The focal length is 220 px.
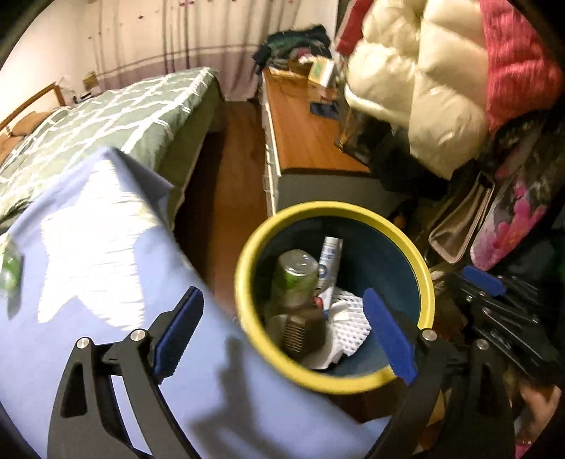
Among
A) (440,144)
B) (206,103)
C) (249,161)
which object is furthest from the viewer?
(249,161)

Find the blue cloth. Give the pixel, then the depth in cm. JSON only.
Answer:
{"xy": [106, 247], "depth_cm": 16.1}

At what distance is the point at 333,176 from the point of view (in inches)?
22.22

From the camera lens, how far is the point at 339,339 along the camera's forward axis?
0.953 feet

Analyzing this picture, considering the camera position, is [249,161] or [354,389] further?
[249,161]

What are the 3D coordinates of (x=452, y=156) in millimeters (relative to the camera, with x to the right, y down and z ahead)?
(241, -107, 220)

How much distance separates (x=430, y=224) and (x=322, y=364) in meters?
0.388

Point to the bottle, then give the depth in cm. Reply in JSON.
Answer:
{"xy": [295, 279], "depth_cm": 28.3}

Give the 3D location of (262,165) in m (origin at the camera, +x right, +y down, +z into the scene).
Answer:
(-0.134, -0.493, 1.549)

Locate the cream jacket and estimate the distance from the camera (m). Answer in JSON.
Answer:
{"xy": [417, 85], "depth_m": 0.199}

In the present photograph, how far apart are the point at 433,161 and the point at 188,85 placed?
4.739ft

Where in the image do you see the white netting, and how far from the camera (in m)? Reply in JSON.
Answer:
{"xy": [348, 320], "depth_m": 0.309}

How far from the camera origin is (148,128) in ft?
2.092

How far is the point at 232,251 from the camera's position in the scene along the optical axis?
1.091m

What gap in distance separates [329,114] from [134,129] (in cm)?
79.5

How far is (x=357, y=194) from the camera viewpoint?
2.021ft

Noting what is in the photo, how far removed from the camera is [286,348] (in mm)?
289

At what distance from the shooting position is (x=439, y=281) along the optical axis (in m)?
0.344

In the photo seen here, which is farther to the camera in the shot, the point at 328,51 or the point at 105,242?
the point at 328,51

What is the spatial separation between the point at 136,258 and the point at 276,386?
15.3cm

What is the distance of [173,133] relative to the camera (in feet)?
2.519

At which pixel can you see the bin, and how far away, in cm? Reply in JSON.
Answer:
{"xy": [247, 268], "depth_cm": 21.7}
